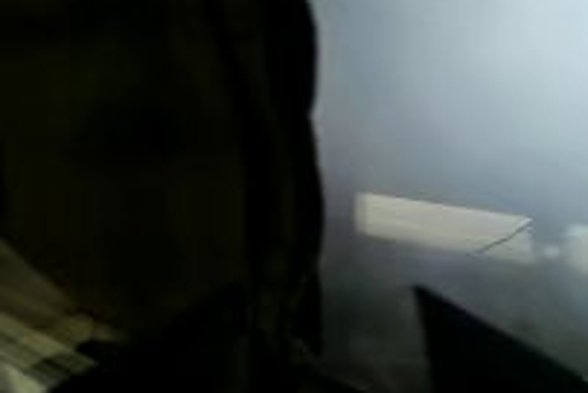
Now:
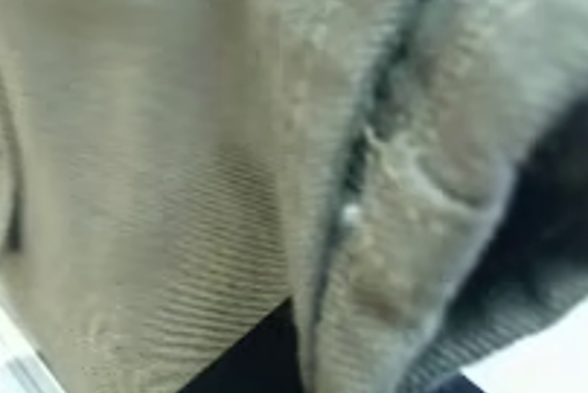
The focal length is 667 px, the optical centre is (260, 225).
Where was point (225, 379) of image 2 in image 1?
on the gripper
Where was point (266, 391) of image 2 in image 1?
on the gripper
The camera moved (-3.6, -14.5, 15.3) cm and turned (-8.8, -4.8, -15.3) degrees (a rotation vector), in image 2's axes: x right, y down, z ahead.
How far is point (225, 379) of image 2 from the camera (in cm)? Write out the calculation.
In image 1: it moves with the camera, so can't triangulate
Depth by eye: about 11.3 cm
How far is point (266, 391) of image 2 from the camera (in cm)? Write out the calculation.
In image 1: it moves with the camera, so can't triangulate
Depth by eye: about 10.9 cm
